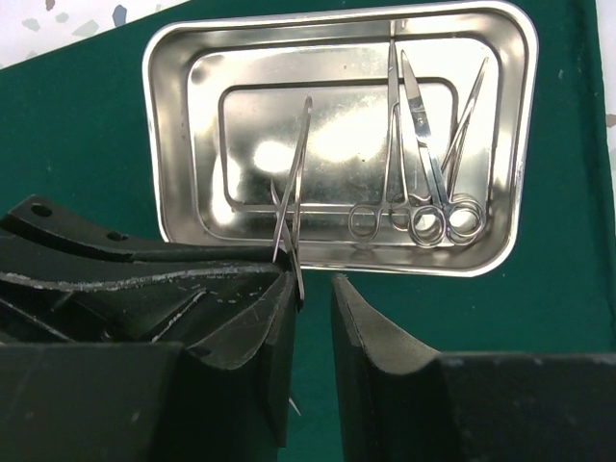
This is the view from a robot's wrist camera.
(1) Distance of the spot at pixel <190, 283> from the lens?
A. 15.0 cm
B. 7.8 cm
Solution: A.
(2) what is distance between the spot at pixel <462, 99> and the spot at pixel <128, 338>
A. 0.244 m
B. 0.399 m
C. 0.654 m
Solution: A.
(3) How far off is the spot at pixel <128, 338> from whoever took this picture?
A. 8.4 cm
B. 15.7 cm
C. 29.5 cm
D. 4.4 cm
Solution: B.
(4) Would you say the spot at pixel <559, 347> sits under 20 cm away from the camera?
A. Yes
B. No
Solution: B.
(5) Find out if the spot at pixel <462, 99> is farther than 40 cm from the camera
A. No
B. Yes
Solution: A.
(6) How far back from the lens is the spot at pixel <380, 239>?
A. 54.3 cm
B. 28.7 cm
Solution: B.
